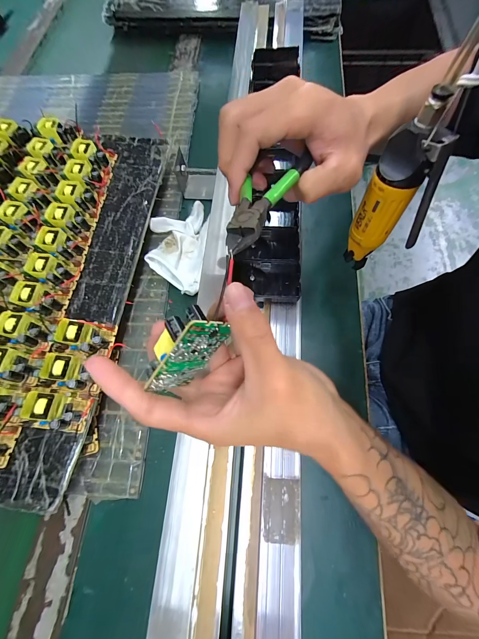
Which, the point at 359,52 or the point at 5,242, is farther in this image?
the point at 359,52

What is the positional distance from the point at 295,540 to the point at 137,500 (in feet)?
0.521

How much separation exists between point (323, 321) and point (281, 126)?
0.225 meters

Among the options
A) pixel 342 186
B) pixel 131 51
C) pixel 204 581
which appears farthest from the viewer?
pixel 131 51

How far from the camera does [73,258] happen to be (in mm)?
318

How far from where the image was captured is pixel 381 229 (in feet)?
0.726

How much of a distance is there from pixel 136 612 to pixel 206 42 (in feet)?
2.957

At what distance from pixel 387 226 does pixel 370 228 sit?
1.3 cm

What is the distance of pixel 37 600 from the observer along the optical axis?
0.244 m

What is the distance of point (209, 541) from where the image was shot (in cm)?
21.7

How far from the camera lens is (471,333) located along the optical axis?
341 millimetres

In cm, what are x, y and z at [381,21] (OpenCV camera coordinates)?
(56.6, -118.3, 103.7)

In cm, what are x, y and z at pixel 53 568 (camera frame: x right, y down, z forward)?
(-17.7, 23.8, 24.9)

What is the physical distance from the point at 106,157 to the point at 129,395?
360 mm

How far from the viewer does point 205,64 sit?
1.709 ft

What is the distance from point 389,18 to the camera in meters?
1.039

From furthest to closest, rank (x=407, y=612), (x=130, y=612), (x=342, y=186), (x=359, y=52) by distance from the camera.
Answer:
1. (x=359, y=52)
2. (x=407, y=612)
3. (x=130, y=612)
4. (x=342, y=186)

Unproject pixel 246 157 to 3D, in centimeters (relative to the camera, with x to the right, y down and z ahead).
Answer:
(0.5, -11.0, 17.8)

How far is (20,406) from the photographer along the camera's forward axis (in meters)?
0.245

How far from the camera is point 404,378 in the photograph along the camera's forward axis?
1.278 feet

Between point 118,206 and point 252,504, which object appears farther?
point 118,206

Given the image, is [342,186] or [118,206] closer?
[342,186]

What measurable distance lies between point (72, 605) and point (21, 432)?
0.546 feet
